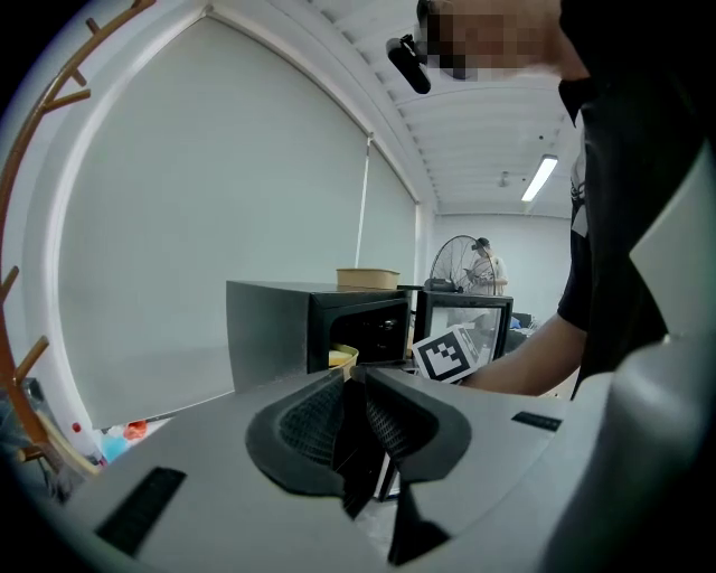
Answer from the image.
What is the depth value of the fridge @ [291, 325] (inches)?
approx. 7.7 inches

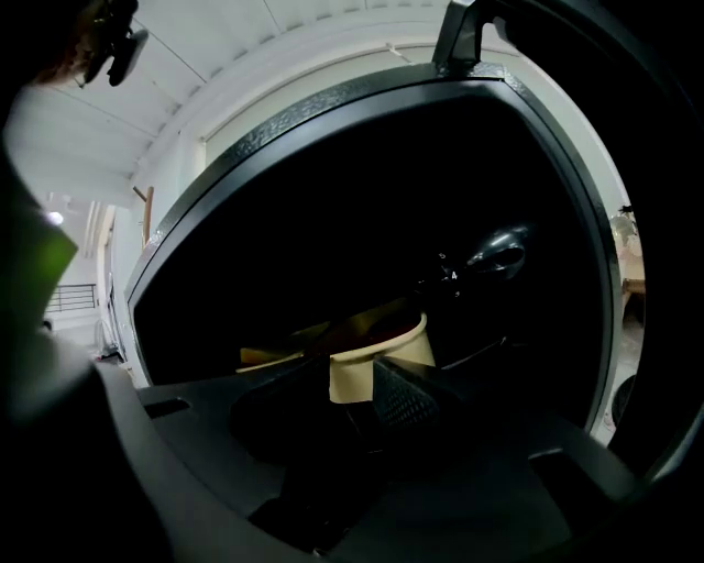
What is the depth value of pixel [259, 377] (inches)?
approx. 2.3 inches

